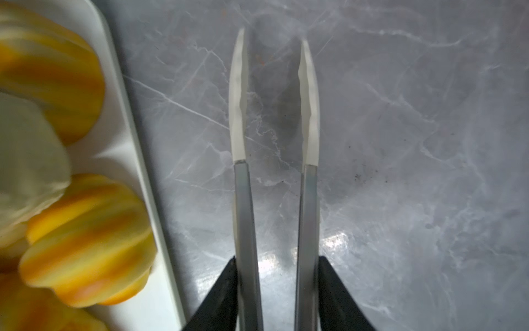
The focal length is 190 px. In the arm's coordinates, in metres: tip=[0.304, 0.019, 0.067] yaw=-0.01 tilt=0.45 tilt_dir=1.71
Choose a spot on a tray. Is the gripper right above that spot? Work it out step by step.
Tray: at (107, 153)
Where the gripper would land: (279, 224)
Error right in the picture ≈ -0.140 m
Error up in the picture ≈ 0.056 m
Picture right, in the arm's axes = (cos(yaw), sin(yaw)) = (cos(-0.01), sin(-0.01)) = (1.000, -0.010)
Picture up, in the arm's axes = (-sin(yaw), cos(yaw)) = (0.010, 1.000)
Move = error right × picture right + error up × picture up = -0.140 × (1.000, -0.010) + 0.056 × (0.010, 1.000) = (-0.139, 0.057) m
New position = tip + move = (0.304, 0.019) + (-0.139, 0.057) = (0.165, 0.076) m
Distance to move = √((-0.139)² + 0.057²) = 0.150 m
Lined up (within 0.02 m)? 0.150 ≥ 0.02, so no
